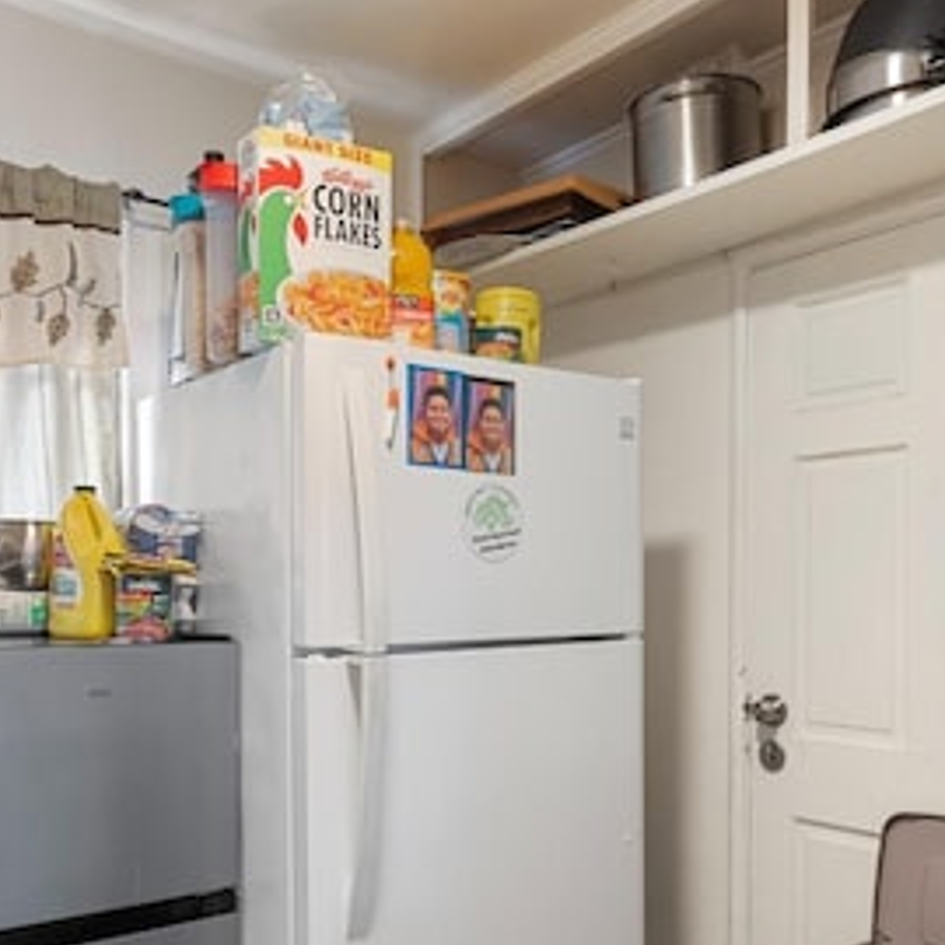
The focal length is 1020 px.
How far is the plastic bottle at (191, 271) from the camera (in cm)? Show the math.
Edge pixels: (186, 190), (189, 377)
Actual size ≈ 35.7 cm
Size in pixels = √((189 − 186)² + (377 − 190)²) = 187 px
Depth = focal length × actual size ÷ size in pixels = 1020 × 35.7 ÷ 187 = 194.7 cm
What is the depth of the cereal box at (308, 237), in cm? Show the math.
Edge pixels: (259, 127), (259, 347)
Actual size ≈ 36.9 cm
Size in pixels = 347 − 127 = 220 px
Depth = focal length × actual size ÷ size in pixels = 1020 × 36.9 ÷ 220 = 171.1 cm
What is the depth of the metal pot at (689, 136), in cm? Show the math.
Edge pixels: (630, 136), (766, 136)
Actual size ≈ 27.7 cm
Size in pixels = 766 − 630 = 136 px
Depth = focal length × actual size ÷ size in pixels = 1020 × 27.7 ÷ 136 = 207.8 cm
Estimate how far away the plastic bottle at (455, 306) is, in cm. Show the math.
Edge pixels: (452, 270), (452, 352)
Actual size ≈ 15.4 cm
Size in pixels = 352 − 270 = 82 px
Depth = focal length × actual size ÷ size in pixels = 1020 × 15.4 ÷ 82 = 191.6 cm
